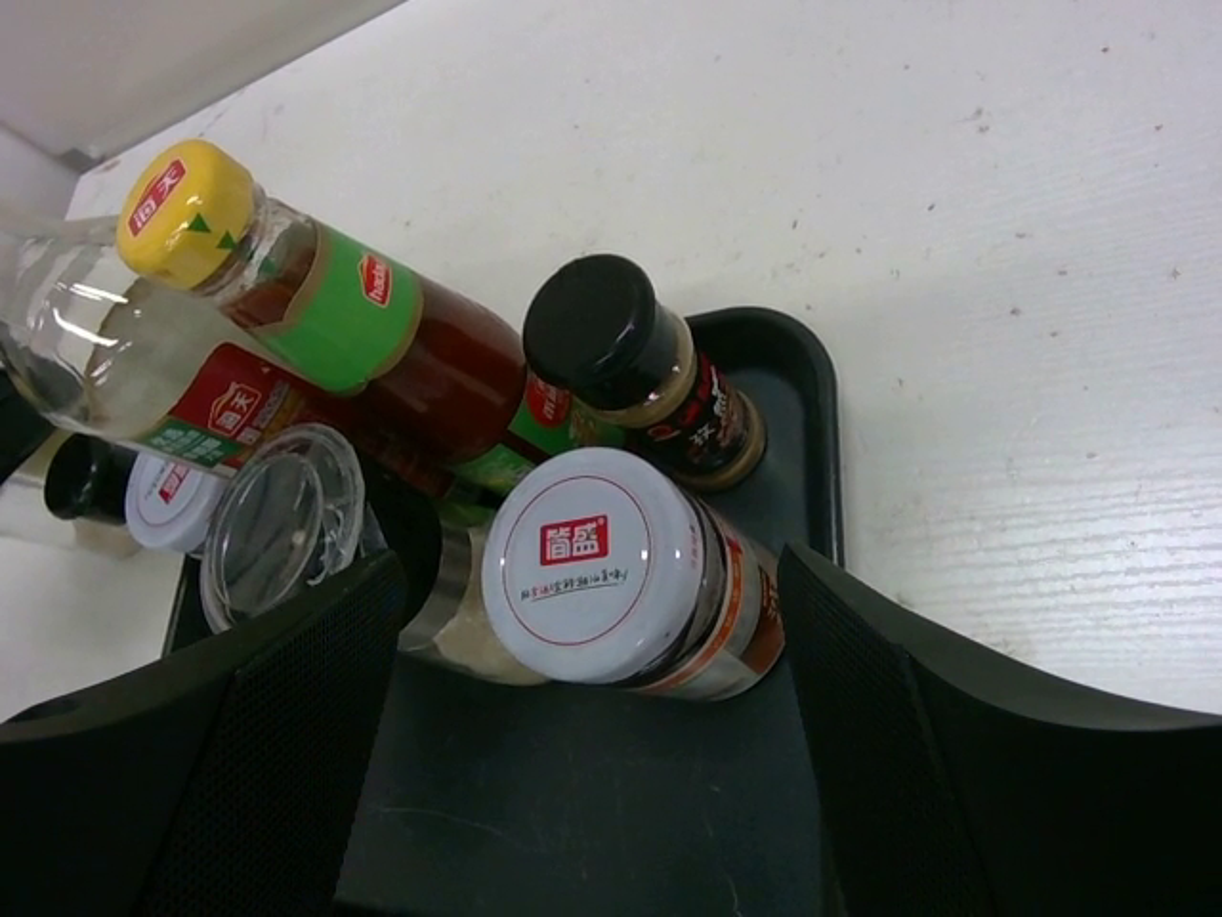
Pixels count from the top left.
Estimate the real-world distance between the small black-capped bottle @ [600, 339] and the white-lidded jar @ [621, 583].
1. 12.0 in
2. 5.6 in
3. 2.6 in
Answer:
3
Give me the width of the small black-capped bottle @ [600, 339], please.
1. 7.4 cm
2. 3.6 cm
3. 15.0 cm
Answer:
2
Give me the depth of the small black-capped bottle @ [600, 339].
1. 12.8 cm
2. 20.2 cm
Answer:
2
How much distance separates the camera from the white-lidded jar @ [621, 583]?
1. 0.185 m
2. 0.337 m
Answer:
1
